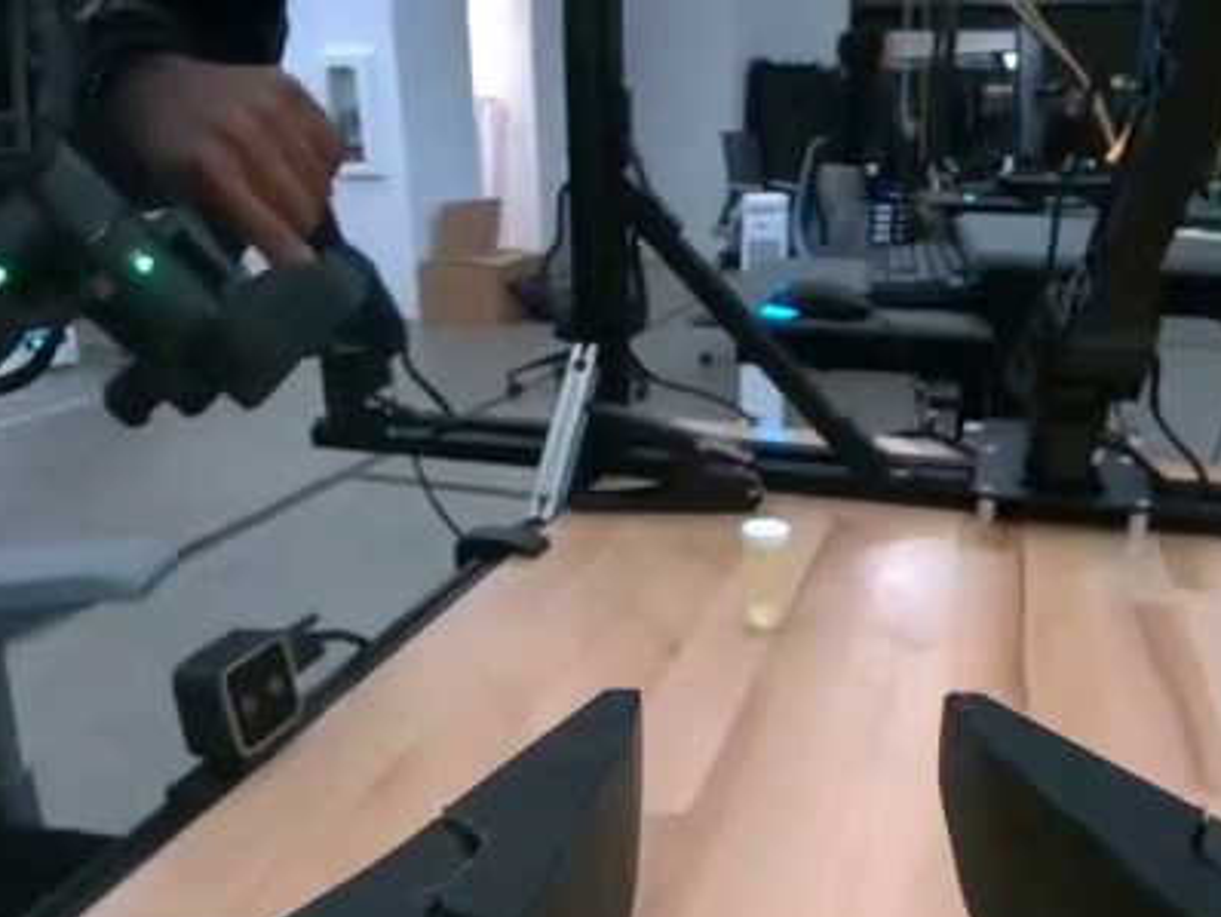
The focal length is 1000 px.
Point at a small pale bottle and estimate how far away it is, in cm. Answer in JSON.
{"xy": [768, 535], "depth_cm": 55.2}
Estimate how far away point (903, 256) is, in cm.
145.4
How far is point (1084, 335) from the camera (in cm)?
67.3
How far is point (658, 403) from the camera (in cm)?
87.3
